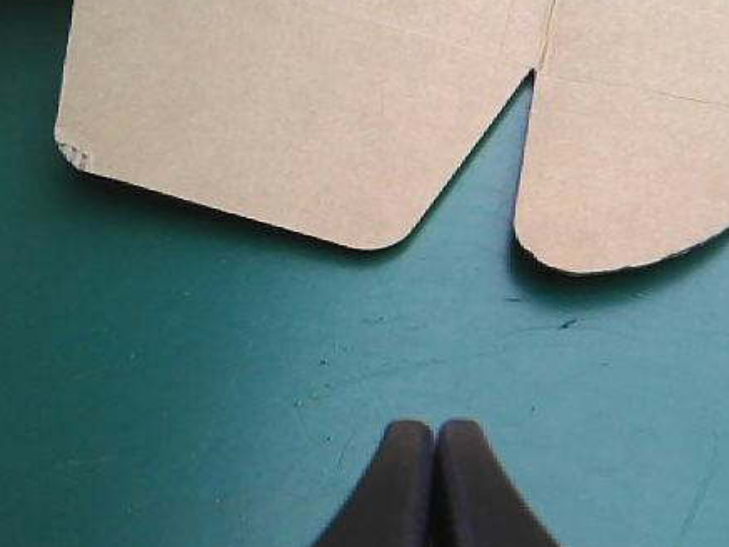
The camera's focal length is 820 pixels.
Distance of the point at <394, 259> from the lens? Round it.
28 centimetres
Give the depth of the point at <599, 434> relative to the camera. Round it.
25 centimetres
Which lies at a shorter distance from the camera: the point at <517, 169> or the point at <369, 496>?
the point at <369, 496>
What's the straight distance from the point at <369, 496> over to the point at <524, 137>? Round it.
23 centimetres
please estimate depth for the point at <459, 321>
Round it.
27 centimetres
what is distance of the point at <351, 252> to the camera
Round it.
28 centimetres
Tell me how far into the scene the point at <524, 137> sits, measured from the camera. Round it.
30 centimetres
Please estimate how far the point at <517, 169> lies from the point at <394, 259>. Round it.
6 centimetres
